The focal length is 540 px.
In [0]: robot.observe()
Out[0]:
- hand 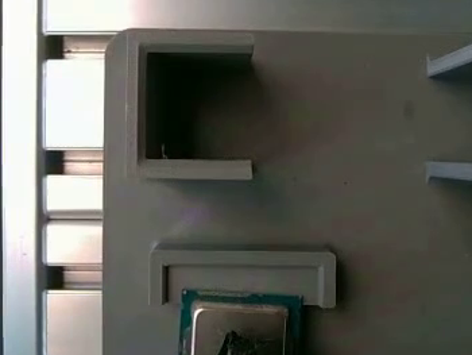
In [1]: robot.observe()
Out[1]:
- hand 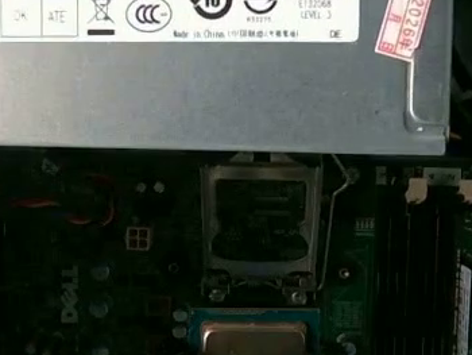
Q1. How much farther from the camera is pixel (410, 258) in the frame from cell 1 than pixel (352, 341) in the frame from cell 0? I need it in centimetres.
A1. 5.1

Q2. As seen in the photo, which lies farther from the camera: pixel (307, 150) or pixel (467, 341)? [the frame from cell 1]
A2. pixel (467, 341)

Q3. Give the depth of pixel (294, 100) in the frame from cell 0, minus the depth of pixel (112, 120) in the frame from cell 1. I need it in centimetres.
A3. 8.6

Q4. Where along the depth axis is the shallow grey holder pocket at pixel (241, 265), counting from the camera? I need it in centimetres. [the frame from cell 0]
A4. 17.0

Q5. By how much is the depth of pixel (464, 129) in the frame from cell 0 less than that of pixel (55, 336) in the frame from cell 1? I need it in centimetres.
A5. 6.2

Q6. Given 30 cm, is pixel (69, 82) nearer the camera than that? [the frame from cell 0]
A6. yes

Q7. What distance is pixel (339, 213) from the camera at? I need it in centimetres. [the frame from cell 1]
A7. 23.7

